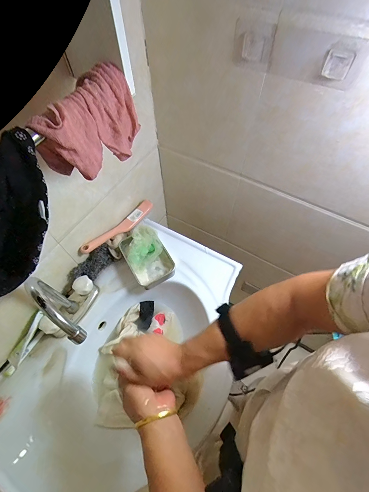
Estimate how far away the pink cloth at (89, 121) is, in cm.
32.1
